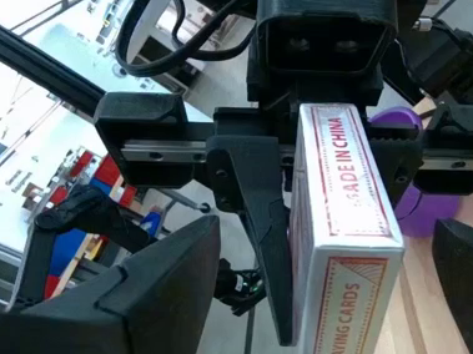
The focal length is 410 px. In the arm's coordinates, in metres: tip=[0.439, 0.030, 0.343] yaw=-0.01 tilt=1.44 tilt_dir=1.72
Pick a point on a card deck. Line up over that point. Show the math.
Card deck: pixel (342, 237)
Where the gripper would land: (330, 233)
Gap right in the picture ~ 0.013 m
Gap up in the picture ~ -0.021 m
Picture right, in the arm's axes = (cos(yaw), sin(yaw)) = (cos(-0.01), sin(-0.01)) = (1.000, -0.010)
Picture up, in the arm's axes = (-sin(yaw), cos(yaw)) = (0.010, 1.000)
Move = gap right * picture right + gap up * picture up = 0.013 * (1.000, -0.010) + (-0.021) * (0.010, 1.000) = (0.013, -0.021) m
Goal = tip + move = (0.439, 0.030) + (0.013, -0.021) = (0.452, 0.009) m
Length of the move = sqrt(0.013**2 + (-0.021)**2) = 0.025 m
Lined up before moving (within 0.02 m)? 0.025 >= 0.02, so no
